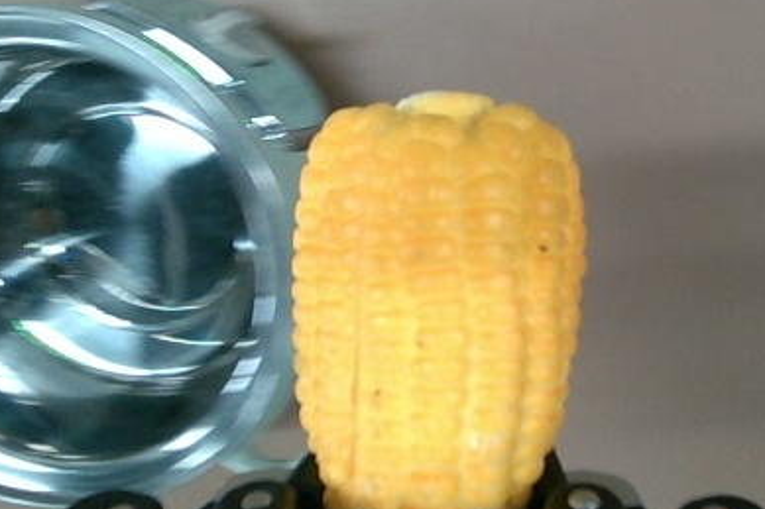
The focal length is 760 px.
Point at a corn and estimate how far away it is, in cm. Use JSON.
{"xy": [439, 244], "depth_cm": 11.5}
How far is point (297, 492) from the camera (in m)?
0.120
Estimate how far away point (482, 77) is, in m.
0.450
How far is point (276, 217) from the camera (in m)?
0.335
